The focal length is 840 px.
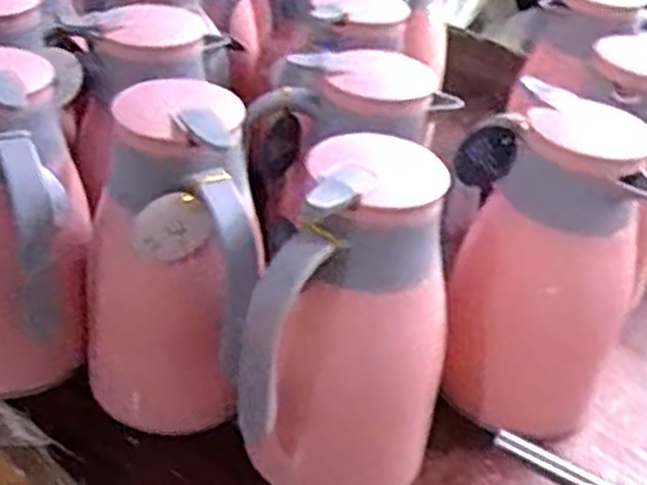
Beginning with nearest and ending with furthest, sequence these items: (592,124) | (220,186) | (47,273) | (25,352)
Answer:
(220,186) → (592,124) → (47,273) → (25,352)

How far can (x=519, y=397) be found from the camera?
678mm

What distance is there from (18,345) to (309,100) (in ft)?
1.167

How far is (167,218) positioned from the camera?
1.797 ft

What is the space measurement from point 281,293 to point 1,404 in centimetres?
28.7

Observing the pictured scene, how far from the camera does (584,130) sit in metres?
0.595

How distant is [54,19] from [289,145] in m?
0.240

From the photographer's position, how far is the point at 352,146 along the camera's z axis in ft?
1.787

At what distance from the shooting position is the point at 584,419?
70.4 cm

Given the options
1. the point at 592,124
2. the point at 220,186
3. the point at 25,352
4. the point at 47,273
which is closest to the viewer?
the point at 220,186

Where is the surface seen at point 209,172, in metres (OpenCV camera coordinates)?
(-0.074, -0.045, 0.540)

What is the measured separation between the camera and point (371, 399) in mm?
585

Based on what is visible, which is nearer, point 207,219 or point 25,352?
point 207,219

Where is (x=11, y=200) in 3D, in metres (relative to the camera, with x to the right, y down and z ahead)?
(-0.230, -0.031, 0.614)

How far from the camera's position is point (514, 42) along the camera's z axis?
6.178 feet

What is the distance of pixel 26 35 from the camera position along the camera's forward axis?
71.4 cm

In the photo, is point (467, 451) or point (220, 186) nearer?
point (220, 186)

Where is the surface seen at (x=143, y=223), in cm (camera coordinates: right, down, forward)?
(-11.8, -1.3, 54.9)

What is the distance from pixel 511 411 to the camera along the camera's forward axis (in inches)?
26.88

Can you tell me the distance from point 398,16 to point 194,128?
0.315 metres

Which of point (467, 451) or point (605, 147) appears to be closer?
point (605, 147)

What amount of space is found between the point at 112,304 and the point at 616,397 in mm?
430

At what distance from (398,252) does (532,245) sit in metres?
0.157
